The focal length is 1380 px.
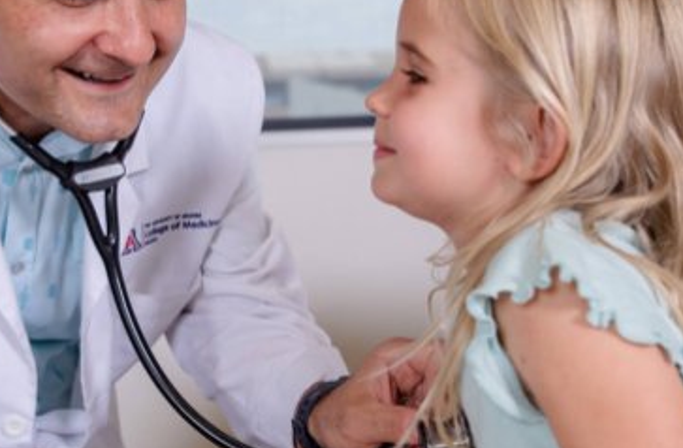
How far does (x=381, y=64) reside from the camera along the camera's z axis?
257 centimetres

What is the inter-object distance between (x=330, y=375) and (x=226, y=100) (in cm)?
33

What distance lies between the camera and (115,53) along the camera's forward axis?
120cm

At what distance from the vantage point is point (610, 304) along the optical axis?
904mm

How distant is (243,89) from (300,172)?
0.81 m

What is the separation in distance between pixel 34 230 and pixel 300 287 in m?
0.35

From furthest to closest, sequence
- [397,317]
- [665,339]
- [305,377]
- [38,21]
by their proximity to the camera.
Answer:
[397,317] > [305,377] > [38,21] > [665,339]

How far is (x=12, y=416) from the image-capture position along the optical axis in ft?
4.34

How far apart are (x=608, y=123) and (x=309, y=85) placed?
1.60 m

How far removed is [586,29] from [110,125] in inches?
17.9

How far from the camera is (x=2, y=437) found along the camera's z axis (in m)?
1.34

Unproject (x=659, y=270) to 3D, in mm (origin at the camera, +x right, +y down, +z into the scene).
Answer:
(219, 32, 972)

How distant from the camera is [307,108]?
8.45 ft

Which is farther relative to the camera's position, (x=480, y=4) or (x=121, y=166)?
(x=121, y=166)

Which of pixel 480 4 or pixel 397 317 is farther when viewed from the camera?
pixel 397 317

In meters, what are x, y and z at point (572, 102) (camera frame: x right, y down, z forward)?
(0.16, -0.09, 0.99)

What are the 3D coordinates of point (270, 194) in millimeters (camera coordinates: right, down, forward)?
(-123, -50, 2370)

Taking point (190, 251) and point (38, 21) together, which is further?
point (190, 251)

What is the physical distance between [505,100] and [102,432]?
2.44ft

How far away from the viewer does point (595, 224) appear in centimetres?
99

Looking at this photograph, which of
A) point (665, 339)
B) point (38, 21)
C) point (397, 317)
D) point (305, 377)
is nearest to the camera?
point (665, 339)

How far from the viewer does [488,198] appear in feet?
3.46

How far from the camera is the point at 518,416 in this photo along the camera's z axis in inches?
37.9
